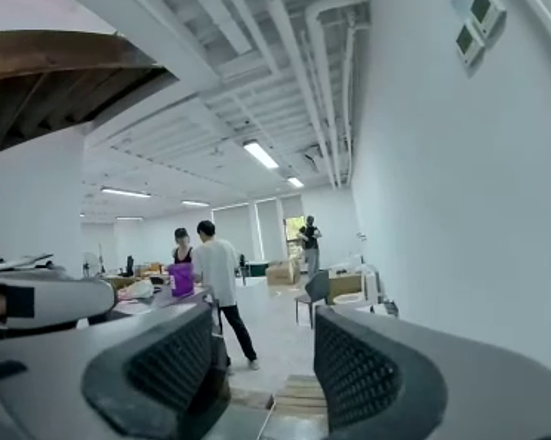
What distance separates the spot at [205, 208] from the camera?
4.48m, roughly.

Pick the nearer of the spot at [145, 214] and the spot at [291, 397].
Should be the spot at [291, 397].

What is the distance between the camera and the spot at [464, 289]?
Roughly 0.67m.

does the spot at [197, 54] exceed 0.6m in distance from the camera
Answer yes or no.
Yes

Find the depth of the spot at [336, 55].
Around 1.43m.

